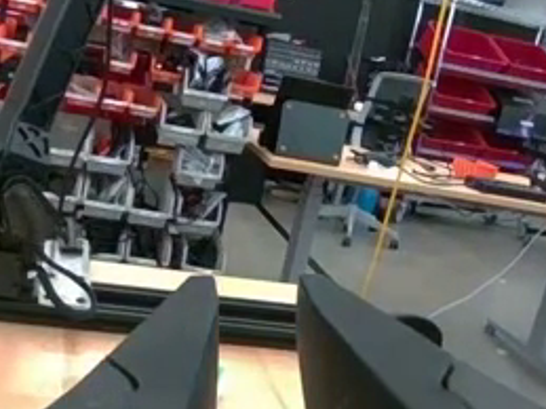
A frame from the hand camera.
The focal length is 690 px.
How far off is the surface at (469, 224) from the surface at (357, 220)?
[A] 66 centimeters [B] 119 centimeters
B
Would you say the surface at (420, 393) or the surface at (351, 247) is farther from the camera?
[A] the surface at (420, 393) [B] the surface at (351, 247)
B
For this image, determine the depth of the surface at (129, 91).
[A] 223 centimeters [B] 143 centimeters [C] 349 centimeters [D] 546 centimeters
A
